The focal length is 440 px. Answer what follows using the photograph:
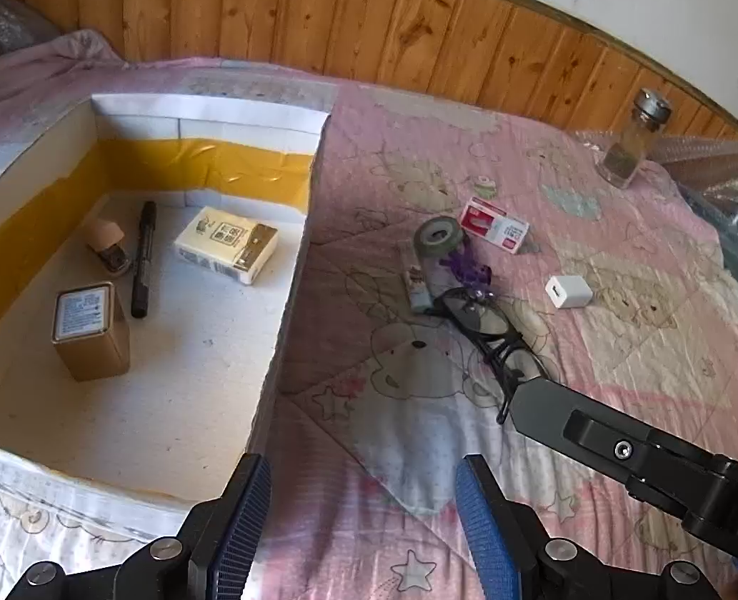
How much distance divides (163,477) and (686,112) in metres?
1.035

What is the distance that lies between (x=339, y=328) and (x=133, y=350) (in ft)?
0.528

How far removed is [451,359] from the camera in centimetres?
34.9

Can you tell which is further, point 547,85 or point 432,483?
point 547,85

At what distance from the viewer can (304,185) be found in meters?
0.381

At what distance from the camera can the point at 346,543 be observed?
238 mm

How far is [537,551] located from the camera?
0.071 meters

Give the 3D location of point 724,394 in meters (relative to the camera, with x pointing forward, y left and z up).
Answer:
(0.406, -0.443, -0.101)

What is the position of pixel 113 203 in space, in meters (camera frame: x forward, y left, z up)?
(0.377, 0.250, 0.102)

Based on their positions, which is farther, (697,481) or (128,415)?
(128,415)

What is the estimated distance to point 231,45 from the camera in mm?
632

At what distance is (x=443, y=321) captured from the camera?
37.4 centimetres

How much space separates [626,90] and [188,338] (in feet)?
2.768

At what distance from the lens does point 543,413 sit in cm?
12.4

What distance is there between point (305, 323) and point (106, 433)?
172 mm

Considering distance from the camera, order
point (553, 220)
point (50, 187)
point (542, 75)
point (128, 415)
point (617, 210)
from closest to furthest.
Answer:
point (128, 415) → point (50, 187) → point (553, 220) → point (617, 210) → point (542, 75)

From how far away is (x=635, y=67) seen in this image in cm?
63.0

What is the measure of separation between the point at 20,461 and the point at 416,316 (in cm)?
30.9

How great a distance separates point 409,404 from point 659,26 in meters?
0.812

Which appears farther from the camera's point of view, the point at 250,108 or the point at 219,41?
the point at 219,41

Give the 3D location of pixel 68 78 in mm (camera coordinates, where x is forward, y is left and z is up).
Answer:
(553, 500, 397)

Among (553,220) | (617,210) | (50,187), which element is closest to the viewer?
(50,187)

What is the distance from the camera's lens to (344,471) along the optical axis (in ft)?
0.883
